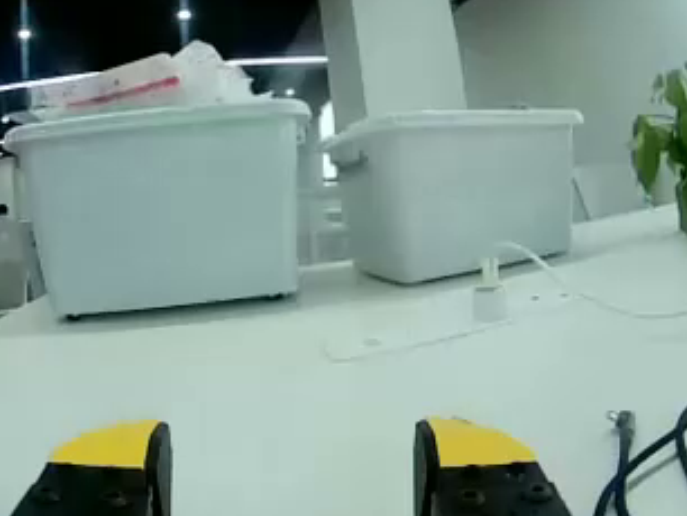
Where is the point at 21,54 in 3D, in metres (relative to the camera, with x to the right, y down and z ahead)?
(-3.191, -1.943, 3.581)

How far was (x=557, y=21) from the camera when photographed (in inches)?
114.47

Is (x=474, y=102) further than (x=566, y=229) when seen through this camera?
Yes

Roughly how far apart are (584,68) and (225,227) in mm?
3084

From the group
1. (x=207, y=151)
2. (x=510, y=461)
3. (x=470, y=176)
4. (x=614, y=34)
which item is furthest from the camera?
(x=614, y=34)

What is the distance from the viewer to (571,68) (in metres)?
2.898

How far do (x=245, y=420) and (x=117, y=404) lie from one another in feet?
0.348

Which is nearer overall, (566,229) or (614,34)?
(566,229)

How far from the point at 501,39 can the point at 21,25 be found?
170.91 inches

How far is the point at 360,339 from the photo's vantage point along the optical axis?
454 mm

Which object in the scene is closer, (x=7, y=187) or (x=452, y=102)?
(x=452, y=102)

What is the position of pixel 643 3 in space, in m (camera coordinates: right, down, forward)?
(1.868, -1.425, 2.121)

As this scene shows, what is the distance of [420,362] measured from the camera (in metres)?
0.377

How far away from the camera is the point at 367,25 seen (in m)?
2.782

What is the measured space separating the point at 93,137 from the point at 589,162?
3.159 metres

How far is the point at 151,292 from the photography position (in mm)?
616

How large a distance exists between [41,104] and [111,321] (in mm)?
373

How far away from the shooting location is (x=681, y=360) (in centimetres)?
27.1

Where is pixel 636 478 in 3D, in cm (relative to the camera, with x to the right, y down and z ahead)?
(13.5, 10.5, 16.9)

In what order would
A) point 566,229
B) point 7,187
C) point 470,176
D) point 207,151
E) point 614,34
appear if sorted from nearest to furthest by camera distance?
1. point 207,151
2. point 470,176
3. point 566,229
4. point 614,34
5. point 7,187

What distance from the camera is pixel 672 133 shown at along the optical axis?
2.320 feet

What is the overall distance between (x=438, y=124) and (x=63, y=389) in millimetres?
556

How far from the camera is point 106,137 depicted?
0.551m
